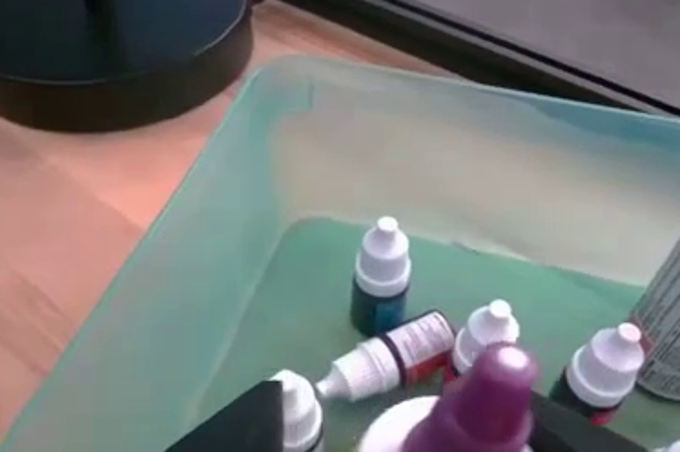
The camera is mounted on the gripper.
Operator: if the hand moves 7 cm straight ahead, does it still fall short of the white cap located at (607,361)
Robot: No
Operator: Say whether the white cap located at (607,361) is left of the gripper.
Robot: No
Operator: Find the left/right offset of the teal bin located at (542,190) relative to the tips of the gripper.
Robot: 7.5 cm right
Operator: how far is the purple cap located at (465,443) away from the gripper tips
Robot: 4.9 cm
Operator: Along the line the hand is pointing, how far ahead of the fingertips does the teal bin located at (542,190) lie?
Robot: 14.6 cm
